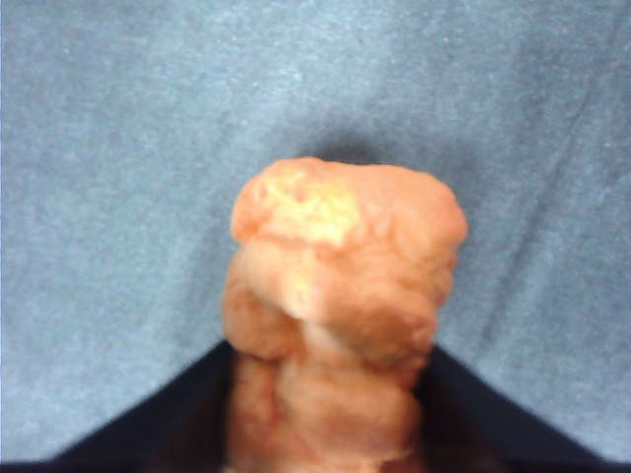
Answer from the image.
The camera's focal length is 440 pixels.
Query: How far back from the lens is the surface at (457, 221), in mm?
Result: Maybe 90 mm.
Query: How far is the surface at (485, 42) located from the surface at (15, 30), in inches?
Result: My estimate is 5.9 in.
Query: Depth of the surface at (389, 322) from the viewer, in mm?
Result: Depth: 81 mm.
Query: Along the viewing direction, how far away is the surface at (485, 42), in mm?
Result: Somewhere near 134 mm.
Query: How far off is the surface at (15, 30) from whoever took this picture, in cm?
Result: Looks like 14.3 cm.
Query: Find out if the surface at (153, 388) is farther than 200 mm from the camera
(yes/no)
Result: No
